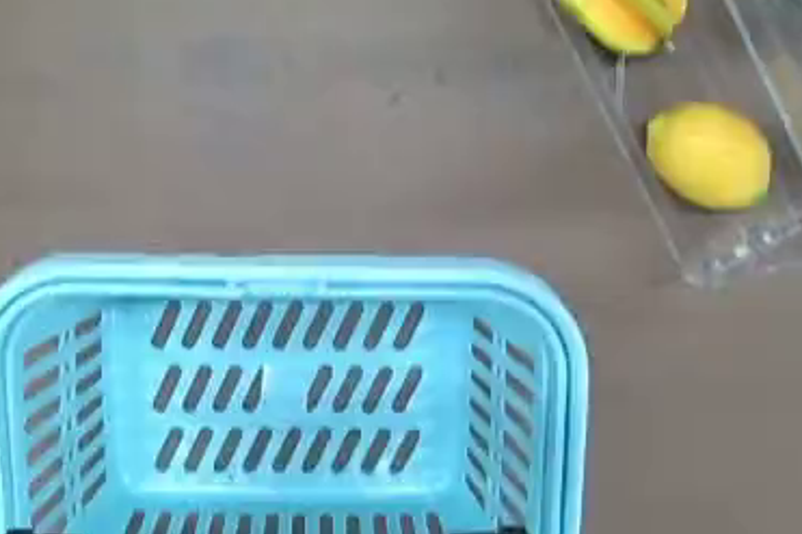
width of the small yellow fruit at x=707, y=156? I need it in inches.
roughly 3.1 inches

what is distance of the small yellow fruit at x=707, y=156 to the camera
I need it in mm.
It's roughly 540 millimetres from the lens.

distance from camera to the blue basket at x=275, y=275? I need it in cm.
Roughly 42.7 centimetres.

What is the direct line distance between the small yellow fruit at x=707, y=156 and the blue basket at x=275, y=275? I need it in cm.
About 30.6 centimetres, straight-line.

